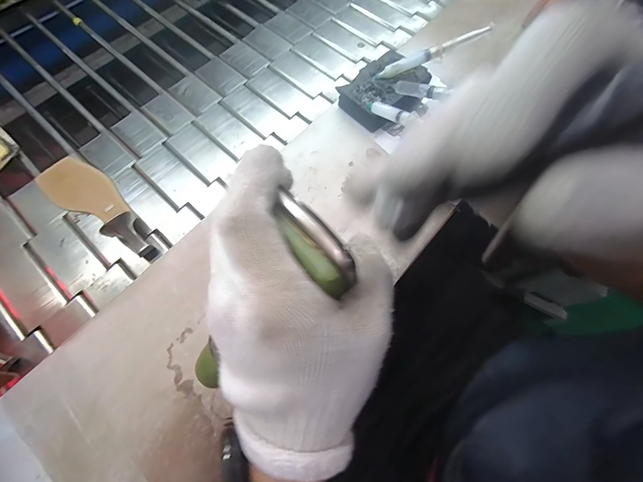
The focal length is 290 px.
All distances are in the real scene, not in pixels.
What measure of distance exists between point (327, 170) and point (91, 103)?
0.799m

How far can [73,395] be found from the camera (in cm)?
31.9

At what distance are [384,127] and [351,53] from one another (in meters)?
0.252

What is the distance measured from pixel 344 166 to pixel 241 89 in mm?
288

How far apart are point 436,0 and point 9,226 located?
94.7 cm

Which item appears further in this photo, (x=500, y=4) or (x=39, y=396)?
(x=500, y=4)

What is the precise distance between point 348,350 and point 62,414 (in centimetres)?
36.3

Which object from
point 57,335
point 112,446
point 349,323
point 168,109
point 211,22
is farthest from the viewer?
point 211,22

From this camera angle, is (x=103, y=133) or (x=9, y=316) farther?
(x=103, y=133)

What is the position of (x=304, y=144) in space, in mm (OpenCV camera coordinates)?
(-27, -148, 445)

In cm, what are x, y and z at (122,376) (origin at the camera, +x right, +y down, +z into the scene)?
(-22.1, 15.1, 32.5)

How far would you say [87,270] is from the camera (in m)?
0.428

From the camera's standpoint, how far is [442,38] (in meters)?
0.581

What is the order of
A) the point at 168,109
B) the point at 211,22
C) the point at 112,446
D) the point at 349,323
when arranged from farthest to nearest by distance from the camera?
the point at 211,22 > the point at 168,109 > the point at 112,446 > the point at 349,323

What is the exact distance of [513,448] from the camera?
28.3 centimetres

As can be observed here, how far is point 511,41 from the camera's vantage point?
547 millimetres

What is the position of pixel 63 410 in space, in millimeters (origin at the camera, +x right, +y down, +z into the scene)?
(-277, 182, 314)

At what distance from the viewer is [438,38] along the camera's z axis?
0.586m

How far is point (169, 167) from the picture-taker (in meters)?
0.494

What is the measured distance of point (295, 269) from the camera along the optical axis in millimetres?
135

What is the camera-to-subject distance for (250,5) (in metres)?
0.680

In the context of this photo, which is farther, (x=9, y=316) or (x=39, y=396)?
(x=9, y=316)

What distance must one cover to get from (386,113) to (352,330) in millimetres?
346
